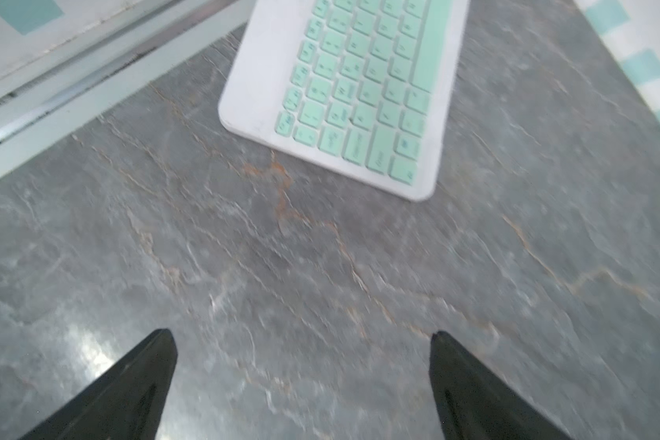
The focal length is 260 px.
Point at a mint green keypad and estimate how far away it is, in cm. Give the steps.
Pixel: (355, 109)
Edges: (302, 35), (437, 77)
Size in the image = √((437 − 302)² + (77 − 35)²) = 141 px
Physical size ≈ 10.8 cm
Depth = focal length × physical size / size in the image = 260 × 10.8 / 141 = 19.9 cm
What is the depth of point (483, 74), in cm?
21.6
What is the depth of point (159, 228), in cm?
16.7
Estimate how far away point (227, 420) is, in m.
0.159
